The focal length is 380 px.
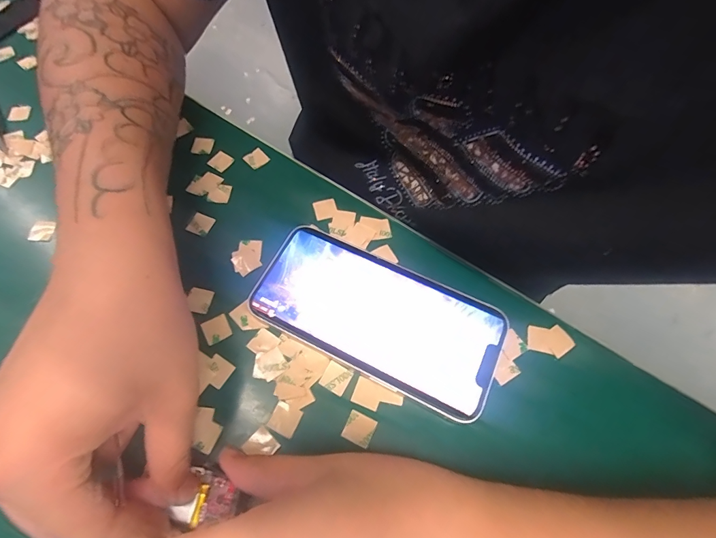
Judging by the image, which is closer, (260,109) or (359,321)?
(359,321)

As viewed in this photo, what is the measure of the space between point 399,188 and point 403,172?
12 mm

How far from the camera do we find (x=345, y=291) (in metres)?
0.24

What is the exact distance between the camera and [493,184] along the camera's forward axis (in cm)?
22.4

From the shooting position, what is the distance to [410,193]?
10.90 inches

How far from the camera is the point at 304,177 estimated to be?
28.0cm

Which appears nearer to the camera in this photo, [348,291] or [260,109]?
[348,291]

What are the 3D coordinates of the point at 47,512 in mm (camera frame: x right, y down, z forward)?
(-104, 81, 120)

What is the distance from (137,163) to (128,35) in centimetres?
10.2

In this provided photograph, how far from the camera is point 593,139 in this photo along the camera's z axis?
0.16m

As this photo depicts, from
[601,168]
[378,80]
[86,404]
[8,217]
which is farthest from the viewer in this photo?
[8,217]

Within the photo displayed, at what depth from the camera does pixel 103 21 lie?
0.21m

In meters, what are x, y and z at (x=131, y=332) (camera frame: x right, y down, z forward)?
(-0.088, 0.024, 0.141)

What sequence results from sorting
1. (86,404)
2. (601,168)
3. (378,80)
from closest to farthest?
(86,404)
(601,168)
(378,80)

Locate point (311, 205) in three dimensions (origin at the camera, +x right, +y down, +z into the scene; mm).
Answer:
(-34, -45, 270)

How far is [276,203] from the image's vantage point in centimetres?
26.9

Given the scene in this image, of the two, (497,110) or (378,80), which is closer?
(497,110)

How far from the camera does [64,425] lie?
0.398 ft

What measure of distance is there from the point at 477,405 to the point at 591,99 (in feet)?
0.49

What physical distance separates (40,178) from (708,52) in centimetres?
36.9

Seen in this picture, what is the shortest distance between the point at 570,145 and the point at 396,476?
0.510 ft

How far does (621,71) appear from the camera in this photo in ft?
0.46

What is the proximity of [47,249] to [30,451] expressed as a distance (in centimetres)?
18.5
